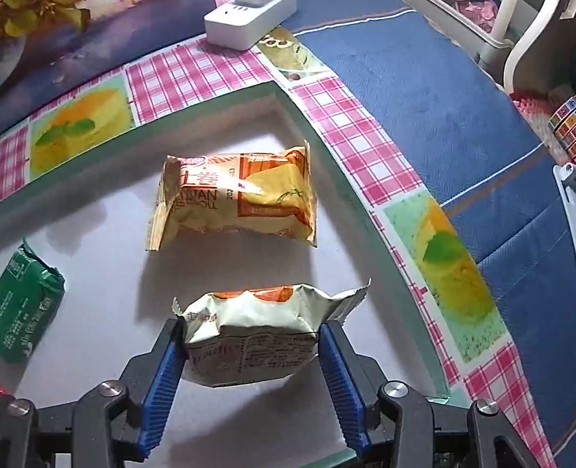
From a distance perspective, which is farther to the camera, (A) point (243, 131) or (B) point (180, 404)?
(A) point (243, 131)

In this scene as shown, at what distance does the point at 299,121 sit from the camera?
21.7 cm

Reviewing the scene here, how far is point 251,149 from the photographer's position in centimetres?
22.3

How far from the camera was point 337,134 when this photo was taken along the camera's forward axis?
232 mm

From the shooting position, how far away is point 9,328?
0.466 feet

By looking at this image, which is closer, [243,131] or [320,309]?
[320,309]

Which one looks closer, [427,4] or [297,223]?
[297,223]

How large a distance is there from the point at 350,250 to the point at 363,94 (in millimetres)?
141

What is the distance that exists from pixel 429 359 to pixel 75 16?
0.397 meters

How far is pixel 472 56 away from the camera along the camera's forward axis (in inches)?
13.61

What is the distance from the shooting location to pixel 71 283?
0.181 m

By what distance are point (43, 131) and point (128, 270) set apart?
19.7 cm

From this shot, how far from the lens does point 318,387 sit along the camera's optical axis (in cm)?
16.3

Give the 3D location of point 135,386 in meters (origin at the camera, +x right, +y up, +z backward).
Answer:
(-0.039, -0.040, -0.071)

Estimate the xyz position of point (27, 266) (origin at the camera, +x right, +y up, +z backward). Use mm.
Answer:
(-167, -20, -160)

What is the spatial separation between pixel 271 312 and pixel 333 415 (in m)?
0.093

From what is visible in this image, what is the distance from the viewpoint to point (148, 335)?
0.171 metres

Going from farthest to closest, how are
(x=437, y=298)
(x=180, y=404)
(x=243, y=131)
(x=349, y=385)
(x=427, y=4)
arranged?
(x=427, y=4) → (x=243, y=131) → (x=437, y=298) → (x=180, y=404) → (x=349, y=385)

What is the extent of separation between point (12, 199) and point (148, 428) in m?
0.236

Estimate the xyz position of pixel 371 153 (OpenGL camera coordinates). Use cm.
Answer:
(6.1, 5.8, -22.6)

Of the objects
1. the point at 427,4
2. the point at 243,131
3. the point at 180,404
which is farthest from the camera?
the point at 427,4

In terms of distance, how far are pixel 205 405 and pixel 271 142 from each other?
17.6 centimetres

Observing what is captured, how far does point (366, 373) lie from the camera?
8.5 centimetres
